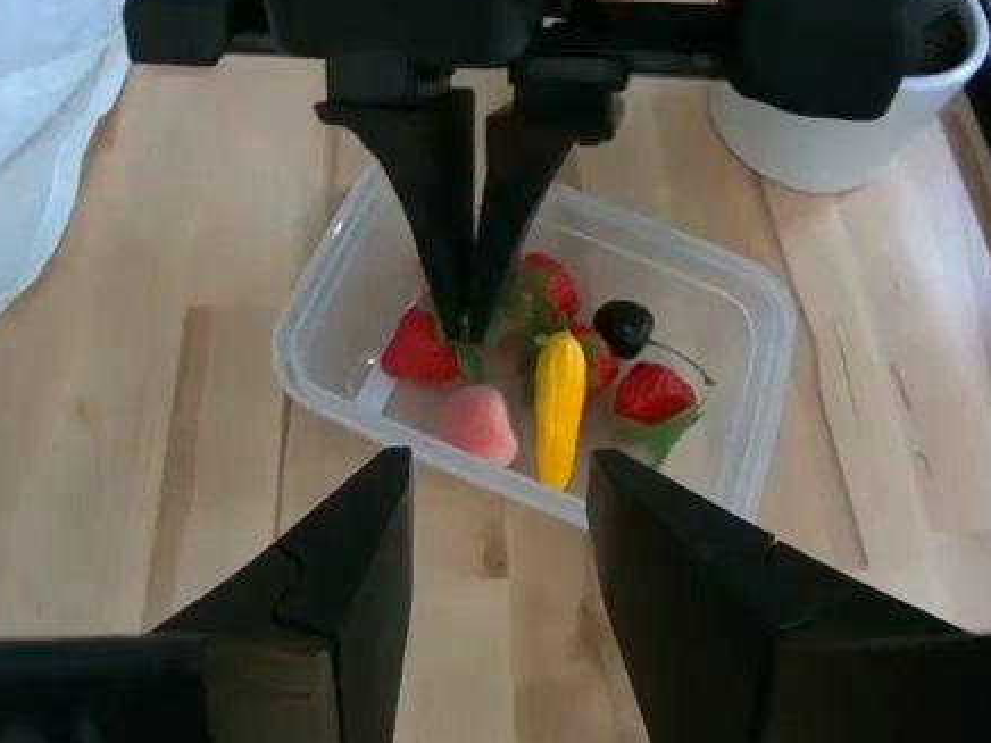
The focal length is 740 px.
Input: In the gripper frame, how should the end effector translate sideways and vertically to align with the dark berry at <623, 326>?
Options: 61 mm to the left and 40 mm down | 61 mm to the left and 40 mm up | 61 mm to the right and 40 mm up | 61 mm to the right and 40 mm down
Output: 61 mm to the right and 40 mm down
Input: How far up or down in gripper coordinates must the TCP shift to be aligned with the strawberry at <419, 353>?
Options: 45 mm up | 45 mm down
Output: 45 mm down
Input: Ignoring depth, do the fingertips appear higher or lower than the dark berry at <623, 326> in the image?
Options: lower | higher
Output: lower
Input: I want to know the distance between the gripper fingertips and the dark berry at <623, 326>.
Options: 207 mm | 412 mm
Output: 207 mm
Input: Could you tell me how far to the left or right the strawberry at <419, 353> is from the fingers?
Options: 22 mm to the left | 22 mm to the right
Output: 22 mm to the left
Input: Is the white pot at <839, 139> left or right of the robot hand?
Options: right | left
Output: right
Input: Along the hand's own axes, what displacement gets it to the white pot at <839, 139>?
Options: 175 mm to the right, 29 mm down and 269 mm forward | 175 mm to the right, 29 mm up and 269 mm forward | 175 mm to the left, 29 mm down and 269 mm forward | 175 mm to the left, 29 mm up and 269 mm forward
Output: 175 mm to the right, 29 mm up and 269 mm forward
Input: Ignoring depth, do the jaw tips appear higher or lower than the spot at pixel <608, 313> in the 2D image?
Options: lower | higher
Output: lower
